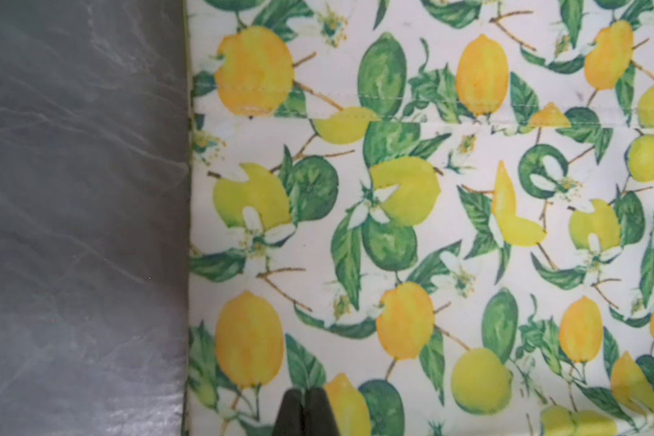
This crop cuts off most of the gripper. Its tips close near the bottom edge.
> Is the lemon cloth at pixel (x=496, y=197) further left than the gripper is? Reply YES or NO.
NO
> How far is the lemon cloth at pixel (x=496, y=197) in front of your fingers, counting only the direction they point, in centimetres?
about 6.7 cm
